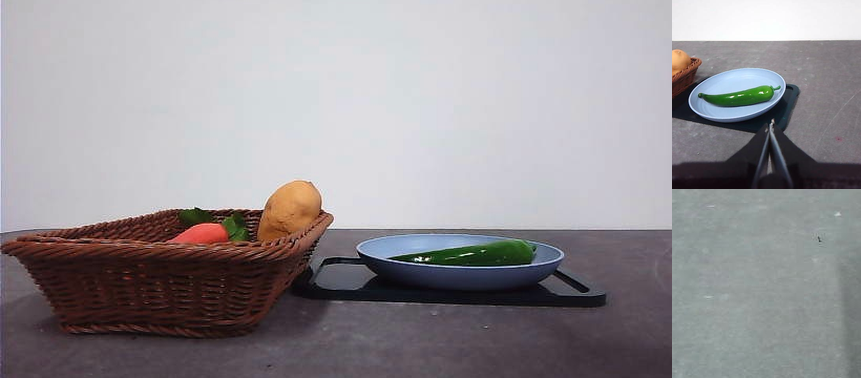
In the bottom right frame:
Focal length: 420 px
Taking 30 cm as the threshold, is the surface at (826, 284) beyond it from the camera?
Yep
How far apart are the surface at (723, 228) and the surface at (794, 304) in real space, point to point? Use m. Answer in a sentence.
The direct distance between the surface at (723, 228) and the surface at (794, 304) works out to 0.209 m.
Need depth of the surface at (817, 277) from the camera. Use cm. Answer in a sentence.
The surface at (817, 277) sits 42.7 cm from the camera.
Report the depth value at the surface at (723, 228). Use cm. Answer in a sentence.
Seen from the camera, the surface at (723, 228) lies at a depth of 55.7 cm.
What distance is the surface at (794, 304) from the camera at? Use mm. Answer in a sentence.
The range from the camera to the surface at (794, 304) is 386 mm.
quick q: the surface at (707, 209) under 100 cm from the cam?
Yep
